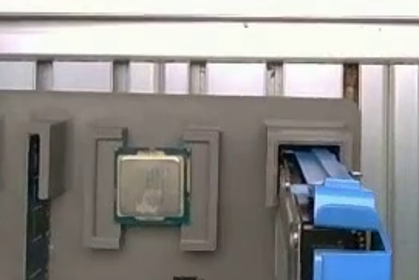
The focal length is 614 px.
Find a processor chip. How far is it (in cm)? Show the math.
Position in the image: (150, 186)
Edge pixels: (153, 149), (153, 223)
Apparent span = 223 - 149 = 74 px
Real span ~ 3.6 cm
Depth = focal length * real span / apparent span = 614 * 3.6 / 74 = 29.9 cm
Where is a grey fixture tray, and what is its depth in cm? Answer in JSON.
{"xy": [238, 147], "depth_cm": 30.9}
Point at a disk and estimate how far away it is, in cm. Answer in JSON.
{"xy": [331, 276], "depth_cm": 15.8}
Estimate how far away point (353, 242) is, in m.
0.163
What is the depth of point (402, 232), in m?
0.318
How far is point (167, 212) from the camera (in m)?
0.296
